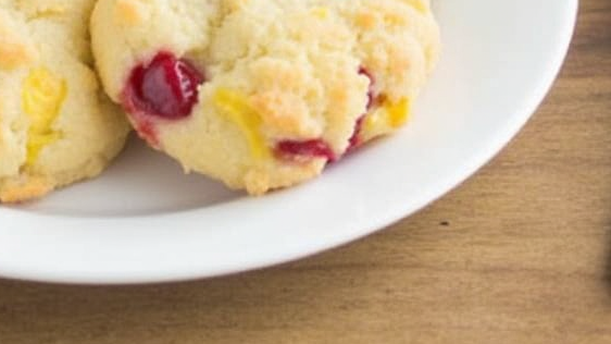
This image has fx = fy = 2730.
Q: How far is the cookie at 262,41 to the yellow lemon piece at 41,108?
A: About 4.6 centimetres, straight-line.
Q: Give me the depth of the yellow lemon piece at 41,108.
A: It's about 54.7 centimetres away.
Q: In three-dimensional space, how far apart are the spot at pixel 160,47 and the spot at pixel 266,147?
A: Roughly 2.9 centimetres.
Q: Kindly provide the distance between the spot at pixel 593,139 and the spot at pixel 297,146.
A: It's about 8.2 centimetres.
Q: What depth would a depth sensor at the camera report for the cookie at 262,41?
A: It's about 54.7 centimetres away.
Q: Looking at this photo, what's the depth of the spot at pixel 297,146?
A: 54.1 centimetres or so.
